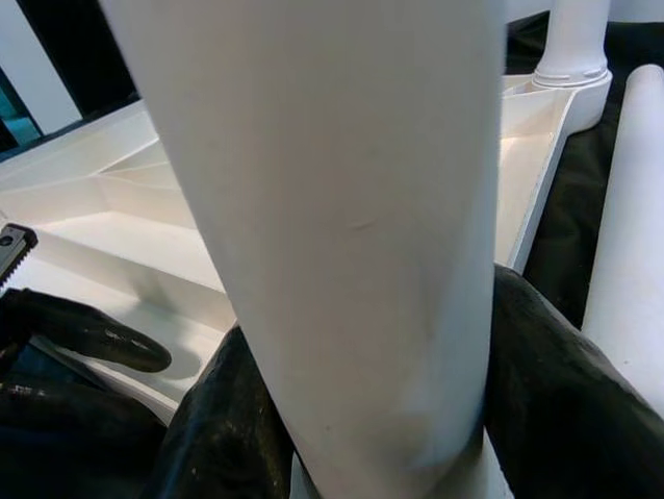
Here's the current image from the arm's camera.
<question>How far from the camera would you say the spot at pixel (55, 363) is (cm)? A rough figure will do. Reply in plain English.</question>
<answer>22 cm or so.</answer>
<question>How far away does the spot at pixel (110, 413) sit from the point where this was shot (cm)? A rough figure will do. Reply in plain English.</question>
<answer>It's about 17 cm away.</answer>
<question>Tell me the distance from the viewpoint to the close white leg at (342, 240). [cm] A rough figure will do. Reply in plain English.</question>
<answer>5 cm, roughly.</answer>
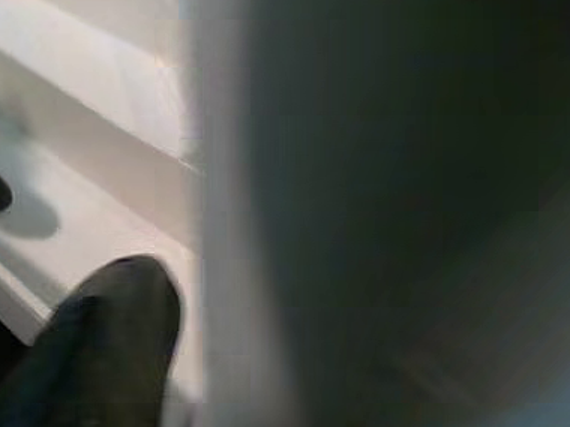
<question>How far from the camera would you say the spot at pixel (26, 126) is (cm)? A rough figure will do. Reply in plain English.</question>
<answer>23 cm or so.</answer>
<question>How far away does the spot at pixel (2, 117) sit from the point where this was shot (cm)? A rough figure will do. Reply in plain English.</question>
<answer>It's about 23 cm away.</answer>
<question>Tell me the distance from the viewpoint to the spot at pixel (114, 267). [cm] A rough figure will do. Reply in plain English.</question>
<answer>9 cm, roughly.</answer>
